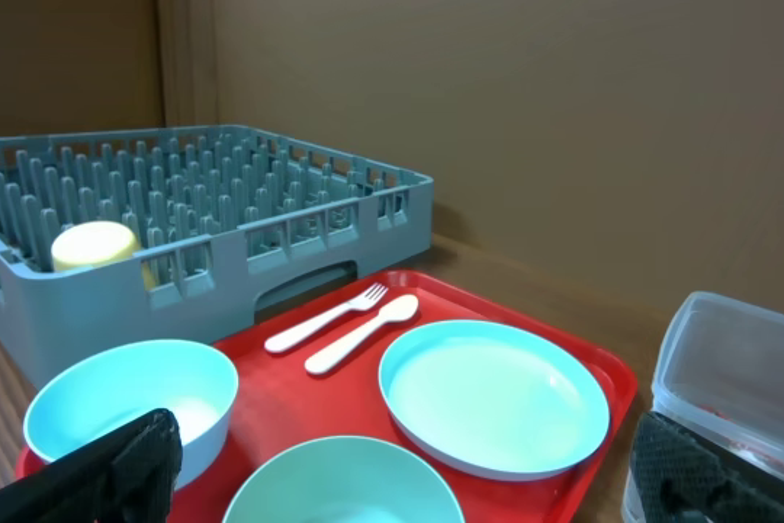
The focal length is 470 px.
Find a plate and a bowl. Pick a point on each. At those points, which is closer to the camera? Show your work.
Plate: at (495, 401), depth ≈ 38.7 cm
Bowl: at (173, 375), depth ≈ 34.4 cm
Compare the depths: 34.4 < 38.7
Answer: bowl
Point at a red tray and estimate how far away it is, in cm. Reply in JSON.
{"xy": [296, 407], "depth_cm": 36.4}
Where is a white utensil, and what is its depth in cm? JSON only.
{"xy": [399, 310], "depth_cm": 49.6}
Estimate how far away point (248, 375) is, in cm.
39.2
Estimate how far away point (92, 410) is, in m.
0.32
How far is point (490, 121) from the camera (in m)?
0.65
